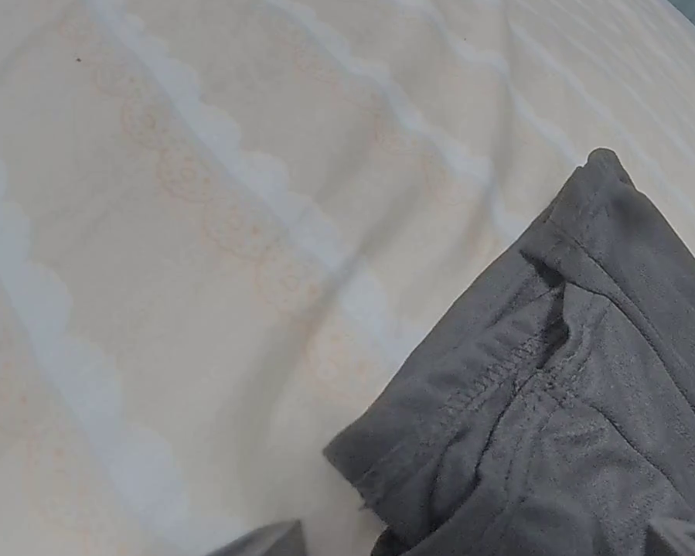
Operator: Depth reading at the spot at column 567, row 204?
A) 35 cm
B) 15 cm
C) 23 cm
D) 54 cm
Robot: B)
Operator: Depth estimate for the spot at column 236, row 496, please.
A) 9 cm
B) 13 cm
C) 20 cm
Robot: A)
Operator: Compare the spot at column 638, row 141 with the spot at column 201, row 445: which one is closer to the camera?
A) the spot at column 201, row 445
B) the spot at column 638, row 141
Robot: A)
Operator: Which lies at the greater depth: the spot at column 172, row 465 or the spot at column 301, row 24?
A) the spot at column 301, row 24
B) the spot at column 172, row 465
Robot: A)
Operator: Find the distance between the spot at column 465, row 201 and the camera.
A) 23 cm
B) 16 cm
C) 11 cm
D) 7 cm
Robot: B)
